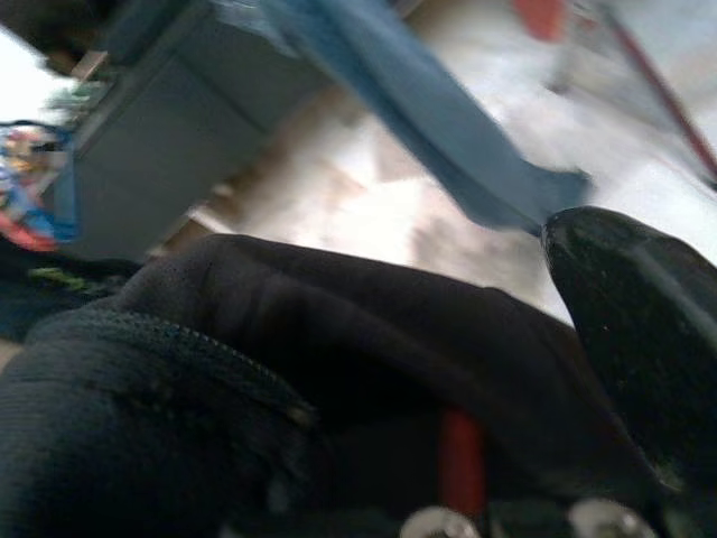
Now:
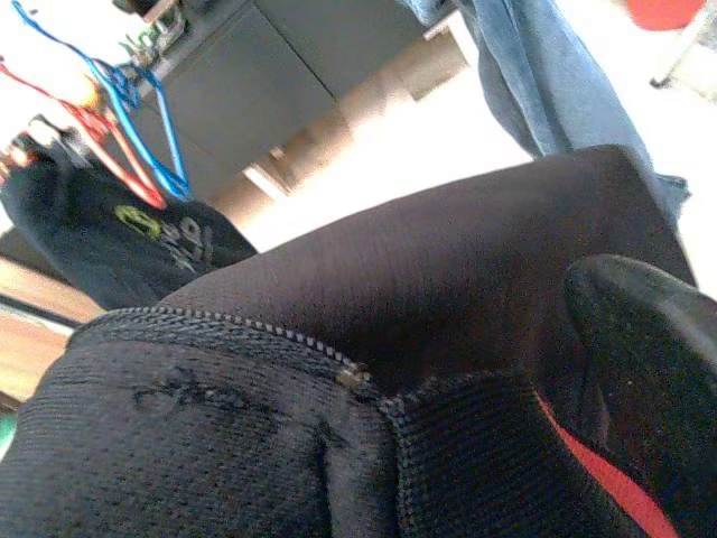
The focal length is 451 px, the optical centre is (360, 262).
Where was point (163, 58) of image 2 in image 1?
[95, 111]
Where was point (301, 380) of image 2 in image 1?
moved
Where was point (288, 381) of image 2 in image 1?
moved
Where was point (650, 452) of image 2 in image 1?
on the gripper
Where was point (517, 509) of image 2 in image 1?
on the gripper
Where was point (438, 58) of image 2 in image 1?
hidden
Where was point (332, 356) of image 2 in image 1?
on the gripper
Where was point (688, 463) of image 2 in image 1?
on the gripper
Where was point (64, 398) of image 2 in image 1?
on the gripper
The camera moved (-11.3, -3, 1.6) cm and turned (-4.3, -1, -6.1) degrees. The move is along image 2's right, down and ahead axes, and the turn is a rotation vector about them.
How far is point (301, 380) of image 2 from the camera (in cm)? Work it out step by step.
Same point in image 1: it moved, so can't triangulate
Depth by eye: about 6.1 cm
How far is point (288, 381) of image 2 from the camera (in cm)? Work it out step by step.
Same point in image 1: it moved, so can't triangulate
Depth by eye: about 6.1 cm
